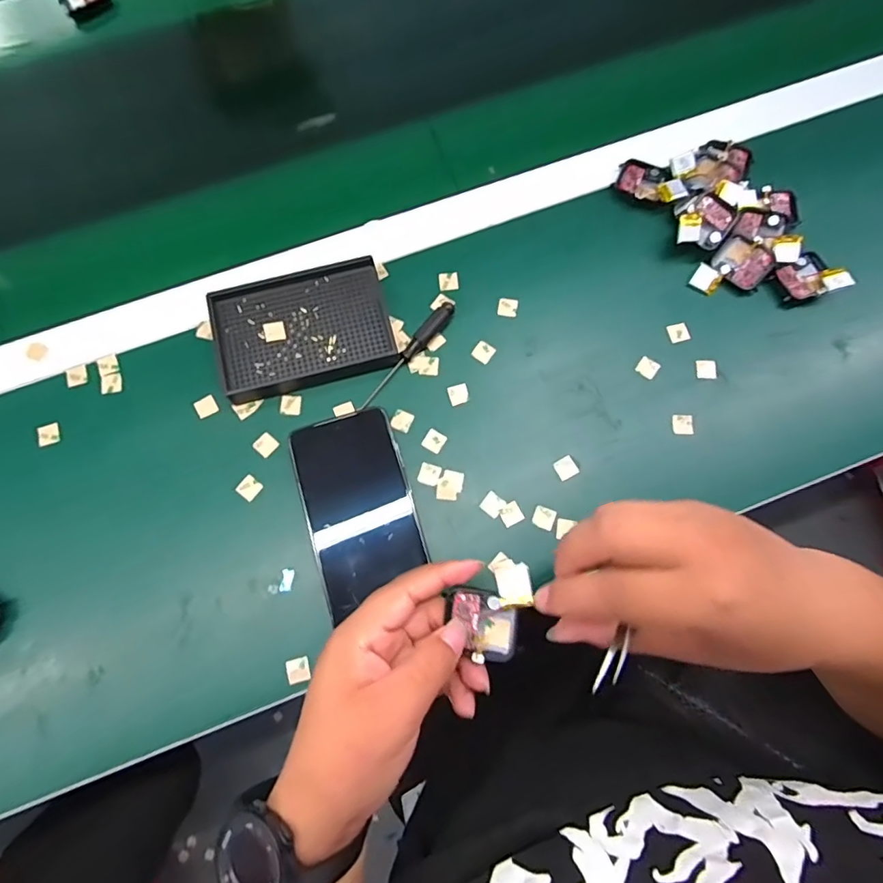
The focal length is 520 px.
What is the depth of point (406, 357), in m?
0.41
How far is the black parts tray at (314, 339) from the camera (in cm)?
42.0
